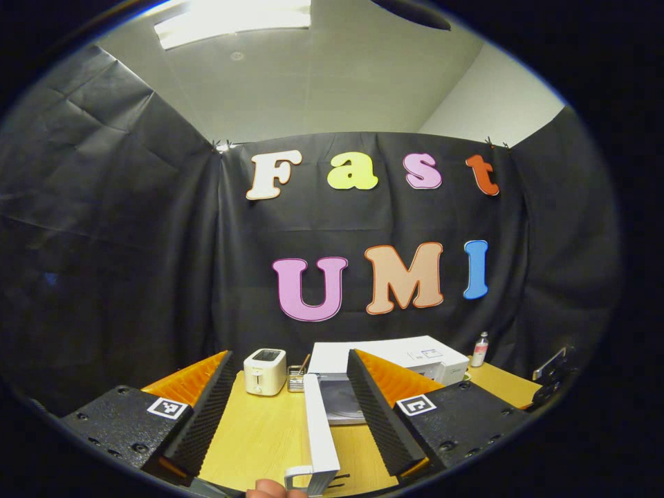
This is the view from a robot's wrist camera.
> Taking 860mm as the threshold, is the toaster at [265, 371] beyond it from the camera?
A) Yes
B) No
B
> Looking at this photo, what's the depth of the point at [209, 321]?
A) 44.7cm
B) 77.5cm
B
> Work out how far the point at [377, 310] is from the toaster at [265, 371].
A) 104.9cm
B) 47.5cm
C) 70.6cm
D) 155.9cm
B
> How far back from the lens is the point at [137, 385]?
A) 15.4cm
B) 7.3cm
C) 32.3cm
C
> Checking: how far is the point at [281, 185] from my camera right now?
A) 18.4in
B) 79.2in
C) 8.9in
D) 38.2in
D
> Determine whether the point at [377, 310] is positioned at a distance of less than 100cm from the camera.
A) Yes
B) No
A
